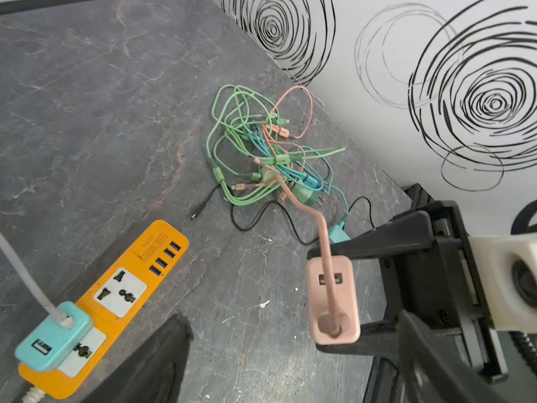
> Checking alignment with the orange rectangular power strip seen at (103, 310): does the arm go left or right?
left
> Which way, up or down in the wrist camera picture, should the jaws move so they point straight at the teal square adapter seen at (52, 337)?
down
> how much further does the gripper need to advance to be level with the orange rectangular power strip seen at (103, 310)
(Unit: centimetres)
11.2
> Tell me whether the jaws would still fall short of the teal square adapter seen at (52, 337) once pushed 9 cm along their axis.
No
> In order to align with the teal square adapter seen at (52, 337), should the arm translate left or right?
left
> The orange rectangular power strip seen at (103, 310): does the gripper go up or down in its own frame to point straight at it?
down
